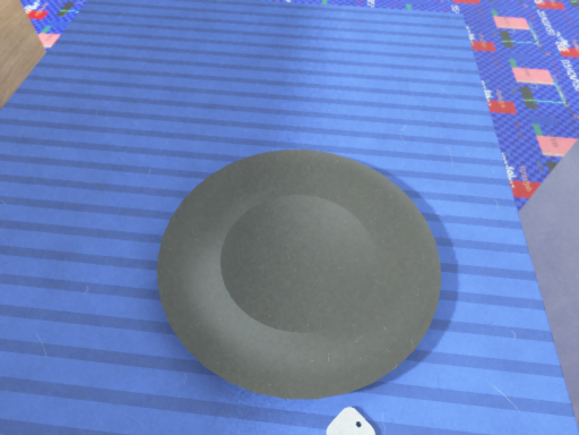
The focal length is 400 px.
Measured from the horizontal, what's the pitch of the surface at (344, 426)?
0 deg.
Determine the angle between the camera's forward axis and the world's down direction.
35 deg.
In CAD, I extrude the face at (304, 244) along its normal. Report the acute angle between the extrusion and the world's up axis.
0 deg.
